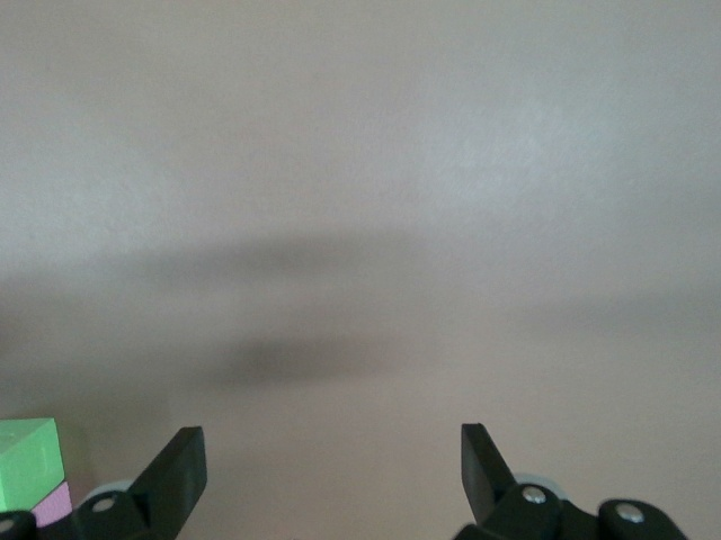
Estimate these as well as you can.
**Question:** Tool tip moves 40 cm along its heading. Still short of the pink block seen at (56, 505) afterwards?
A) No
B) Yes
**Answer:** A

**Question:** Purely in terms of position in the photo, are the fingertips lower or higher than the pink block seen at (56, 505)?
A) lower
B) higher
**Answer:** B

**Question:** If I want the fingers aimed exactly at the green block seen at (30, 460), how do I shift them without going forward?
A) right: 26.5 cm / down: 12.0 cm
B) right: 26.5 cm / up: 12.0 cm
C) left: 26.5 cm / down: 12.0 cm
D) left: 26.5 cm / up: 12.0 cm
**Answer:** C

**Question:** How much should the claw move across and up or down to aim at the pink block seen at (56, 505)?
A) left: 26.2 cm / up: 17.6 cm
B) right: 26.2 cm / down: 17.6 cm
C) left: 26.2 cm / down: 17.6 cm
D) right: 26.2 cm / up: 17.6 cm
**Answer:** C

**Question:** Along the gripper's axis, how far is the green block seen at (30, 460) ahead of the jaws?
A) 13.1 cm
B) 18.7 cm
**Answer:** B

